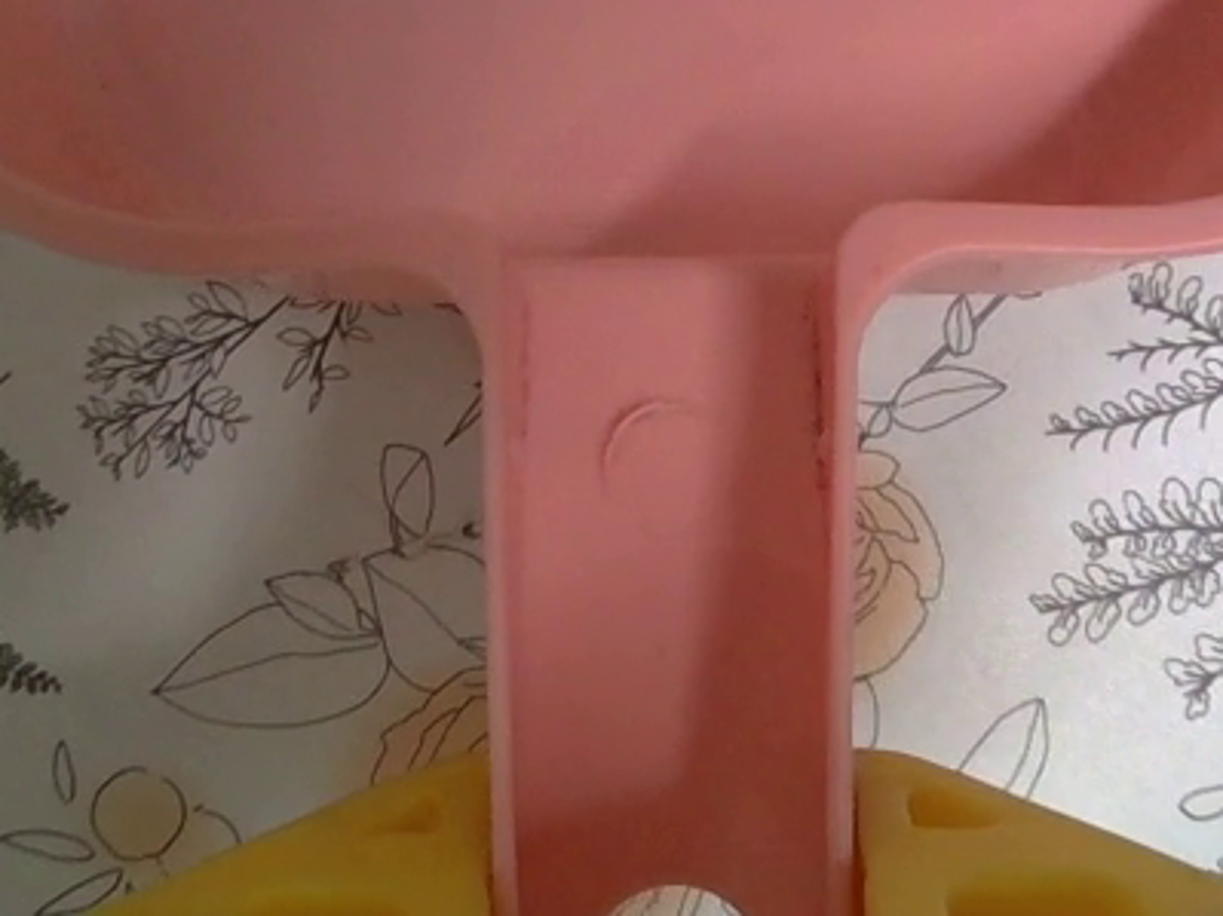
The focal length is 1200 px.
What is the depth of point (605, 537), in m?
0.08
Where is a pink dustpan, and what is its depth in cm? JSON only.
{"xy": [672, 1], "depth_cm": 11.8}
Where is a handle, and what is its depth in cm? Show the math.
Pixel: (672, 467)
Endpoints: (491, 689), (847, 683)
Apparent size = sqrt((847 - 491)^2 + (689 - 683)^2) = 356 px
Real size: about 2.3 cm
Depth = focal length * real size / apparent size = 1200 * 2.3 / 356 = 7.8 cm
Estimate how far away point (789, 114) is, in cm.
11.7
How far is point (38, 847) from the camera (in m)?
0.13
